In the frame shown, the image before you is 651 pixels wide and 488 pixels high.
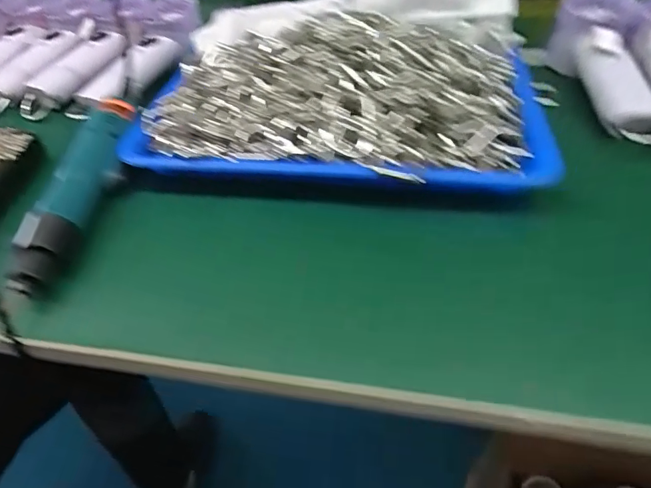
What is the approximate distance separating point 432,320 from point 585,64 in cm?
26.9

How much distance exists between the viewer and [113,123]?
36.6cm

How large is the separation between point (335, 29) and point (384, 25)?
0.05 meters

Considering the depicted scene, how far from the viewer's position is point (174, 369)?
0.25m

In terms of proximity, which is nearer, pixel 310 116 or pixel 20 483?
pixel 310 116

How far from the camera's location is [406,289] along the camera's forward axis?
17.49 inches

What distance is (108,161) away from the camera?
352 mm

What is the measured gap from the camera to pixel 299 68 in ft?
1.18

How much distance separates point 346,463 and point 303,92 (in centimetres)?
55.4

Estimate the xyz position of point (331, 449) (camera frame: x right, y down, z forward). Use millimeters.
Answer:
(8, 306, 682)

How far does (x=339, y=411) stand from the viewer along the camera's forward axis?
68.3 cm

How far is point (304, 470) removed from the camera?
683 millimetres

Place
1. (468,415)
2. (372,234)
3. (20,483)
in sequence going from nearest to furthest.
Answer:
(468,415) → (372,234) → (20,483)

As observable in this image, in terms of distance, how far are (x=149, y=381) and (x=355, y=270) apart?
0.47 metres

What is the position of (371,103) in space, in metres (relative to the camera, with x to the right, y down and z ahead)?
(0.035, -0.107, 0.345)

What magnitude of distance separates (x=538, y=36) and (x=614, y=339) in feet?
1.23

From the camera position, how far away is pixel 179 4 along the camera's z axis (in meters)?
0.47

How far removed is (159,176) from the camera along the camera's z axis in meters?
0.35

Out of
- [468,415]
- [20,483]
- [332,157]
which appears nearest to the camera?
[468,415]

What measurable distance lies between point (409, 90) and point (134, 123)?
22.4 centimetres

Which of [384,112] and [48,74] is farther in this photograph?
[48,74]

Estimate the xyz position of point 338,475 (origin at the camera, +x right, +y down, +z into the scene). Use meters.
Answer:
(0.019, 0.342, 0.678)

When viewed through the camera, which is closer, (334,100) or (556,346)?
(334,100)
